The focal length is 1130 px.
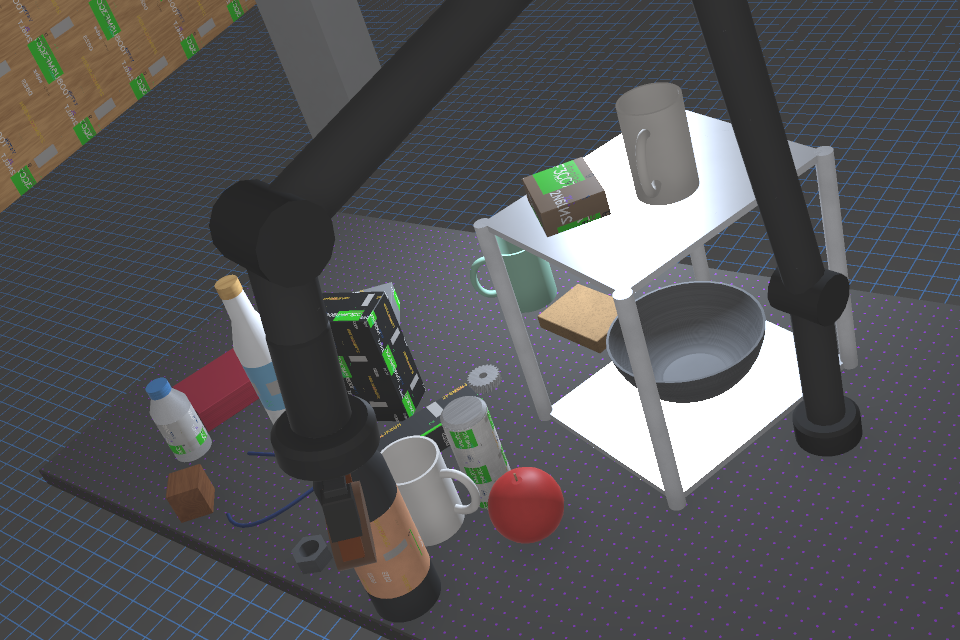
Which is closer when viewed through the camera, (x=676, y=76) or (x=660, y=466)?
(x=660, y=466)

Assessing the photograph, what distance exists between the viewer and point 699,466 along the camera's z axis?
124.2 cm

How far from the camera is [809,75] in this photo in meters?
3.528

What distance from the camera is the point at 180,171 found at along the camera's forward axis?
432.1 cm

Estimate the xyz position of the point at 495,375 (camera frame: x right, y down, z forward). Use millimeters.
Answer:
(20, 72, 1463)

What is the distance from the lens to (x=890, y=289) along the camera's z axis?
103.23 inches

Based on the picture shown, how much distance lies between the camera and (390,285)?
1.654 metres

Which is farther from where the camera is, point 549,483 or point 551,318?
point 551,318

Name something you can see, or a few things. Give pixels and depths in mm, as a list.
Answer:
- gear (484, 379): 1463 mm
- bowl (694, 339): 1395 mm

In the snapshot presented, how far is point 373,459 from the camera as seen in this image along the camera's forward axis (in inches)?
43.48

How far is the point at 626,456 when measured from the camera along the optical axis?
128.6 centimetres

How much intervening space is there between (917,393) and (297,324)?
81.2 cm

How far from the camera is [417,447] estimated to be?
1.284m

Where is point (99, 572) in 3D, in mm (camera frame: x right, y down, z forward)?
(-882, 585, 2622)

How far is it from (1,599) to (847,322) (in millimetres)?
2159

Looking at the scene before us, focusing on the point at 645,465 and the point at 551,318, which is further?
the point at 551,318

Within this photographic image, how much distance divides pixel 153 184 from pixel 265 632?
2.418 metres

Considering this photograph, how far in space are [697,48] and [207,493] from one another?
2.939m
